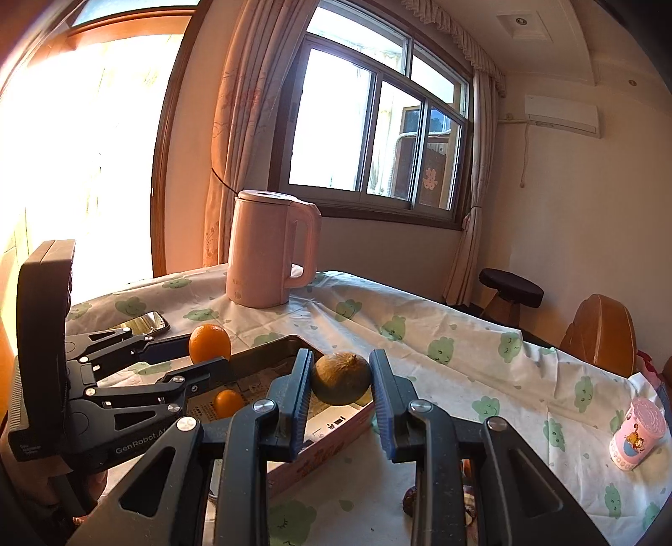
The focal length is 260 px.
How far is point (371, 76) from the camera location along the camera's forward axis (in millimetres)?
1213

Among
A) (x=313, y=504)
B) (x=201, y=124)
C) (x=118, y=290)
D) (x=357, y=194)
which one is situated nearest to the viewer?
(x=313, y=504)

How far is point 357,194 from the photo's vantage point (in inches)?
57.99

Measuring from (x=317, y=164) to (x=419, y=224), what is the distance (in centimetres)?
89.8

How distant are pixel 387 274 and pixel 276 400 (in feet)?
5.686

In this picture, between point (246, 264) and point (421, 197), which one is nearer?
point (246, 264)

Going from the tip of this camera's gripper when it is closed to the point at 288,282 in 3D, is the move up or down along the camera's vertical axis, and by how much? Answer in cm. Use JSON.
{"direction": "up", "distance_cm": 5.1}

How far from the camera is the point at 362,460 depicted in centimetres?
21.4

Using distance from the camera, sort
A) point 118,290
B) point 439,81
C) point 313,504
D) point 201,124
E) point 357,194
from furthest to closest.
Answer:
1. point 439,81
2. point 357,194
3. point 201,124
4. point 118,290
5. point 313,504

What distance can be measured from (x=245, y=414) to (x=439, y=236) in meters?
2.159

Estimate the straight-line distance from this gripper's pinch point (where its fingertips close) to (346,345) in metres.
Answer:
0.272

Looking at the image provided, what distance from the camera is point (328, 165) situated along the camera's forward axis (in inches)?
53.03

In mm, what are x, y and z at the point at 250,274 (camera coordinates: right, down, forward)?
(-166, -28, 463)

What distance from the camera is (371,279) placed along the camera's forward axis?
66.92 inches

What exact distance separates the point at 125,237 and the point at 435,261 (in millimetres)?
2139

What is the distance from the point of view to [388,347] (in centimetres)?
40.6

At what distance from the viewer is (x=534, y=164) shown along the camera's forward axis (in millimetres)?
1664

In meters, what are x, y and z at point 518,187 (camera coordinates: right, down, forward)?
(1.691, -0.962, 1.862)

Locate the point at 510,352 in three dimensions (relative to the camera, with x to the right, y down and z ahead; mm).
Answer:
(283, 104, 349)

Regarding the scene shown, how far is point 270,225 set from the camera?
1.436 feet

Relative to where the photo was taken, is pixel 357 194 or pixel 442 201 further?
pixel 442 201

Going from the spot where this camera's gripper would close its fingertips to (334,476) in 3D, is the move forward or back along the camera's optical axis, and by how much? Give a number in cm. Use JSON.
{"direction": "forward", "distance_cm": 6.5}

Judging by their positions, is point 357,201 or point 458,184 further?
point 458,184

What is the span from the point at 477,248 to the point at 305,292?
2.098 metres

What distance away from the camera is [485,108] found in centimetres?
159.7

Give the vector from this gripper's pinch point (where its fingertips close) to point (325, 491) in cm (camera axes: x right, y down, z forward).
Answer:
(-1.3, 14.3, 4.8)

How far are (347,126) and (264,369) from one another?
1.460 metres
